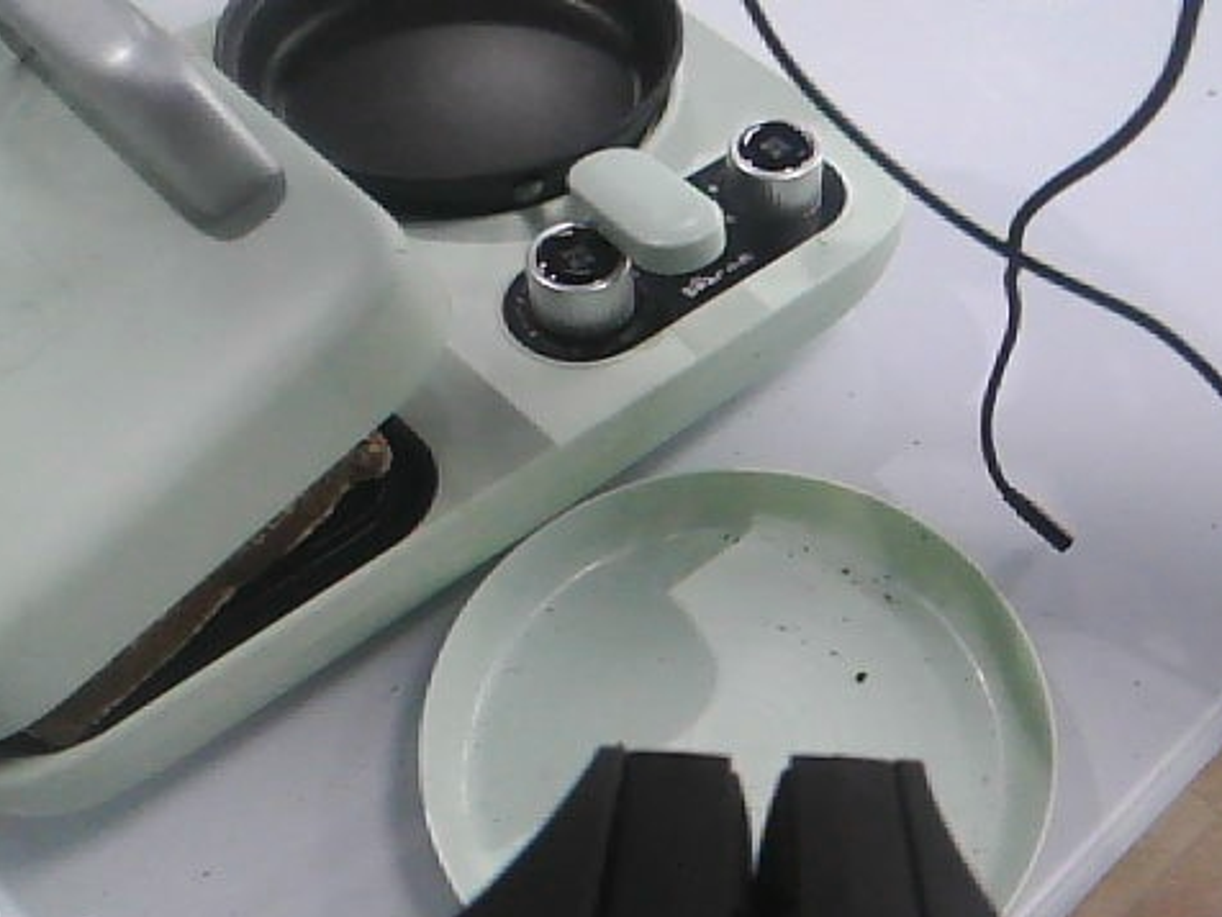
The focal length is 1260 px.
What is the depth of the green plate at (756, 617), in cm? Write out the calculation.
Physical size ~ 18.2 cm
Edge pixels: (433, 682), (1046, 693)
Size in pixels = sqrt((1046 - 433)**2 + (693 - 682)**2) = 613 px
Depth = focal length * physical size / size in pixels = 1260 * 18.2 / 613 = 37.4 cm
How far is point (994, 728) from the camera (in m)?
0.386
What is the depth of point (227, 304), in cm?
30.0
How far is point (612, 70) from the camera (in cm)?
48.4
